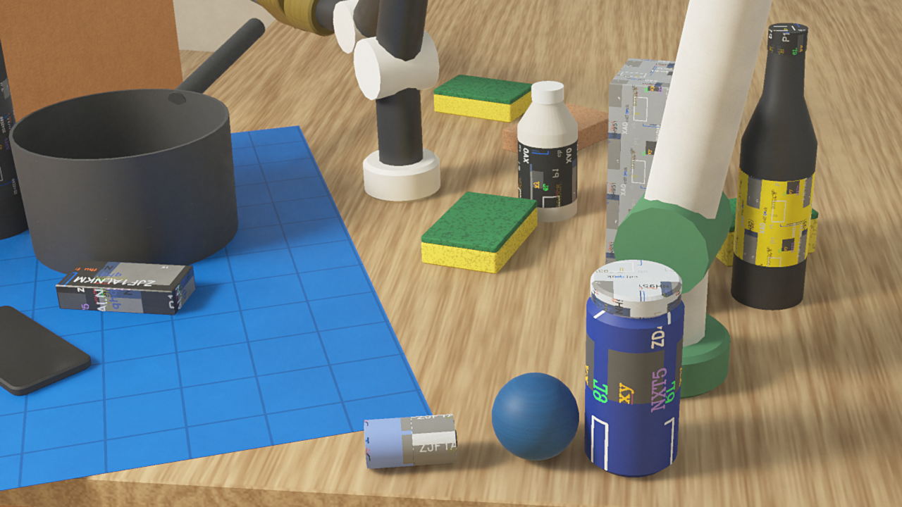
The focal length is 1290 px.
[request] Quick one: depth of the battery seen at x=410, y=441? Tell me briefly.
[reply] 86 centimetres, roughly.
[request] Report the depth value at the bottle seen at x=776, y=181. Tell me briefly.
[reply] I'd estimate 102 centimetres.
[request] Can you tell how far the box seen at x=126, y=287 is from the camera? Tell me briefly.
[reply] Approximately 109 centimetres.
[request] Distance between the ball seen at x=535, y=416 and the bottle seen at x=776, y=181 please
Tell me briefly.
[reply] Looks like 31 centimetres.
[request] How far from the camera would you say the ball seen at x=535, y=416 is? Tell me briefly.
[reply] Around 85 centimetres.
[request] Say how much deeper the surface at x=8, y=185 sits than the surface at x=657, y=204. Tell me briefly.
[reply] Approximately 34 centimetres.
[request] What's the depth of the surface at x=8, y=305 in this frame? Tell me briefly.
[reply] It's 110 centimetres away.
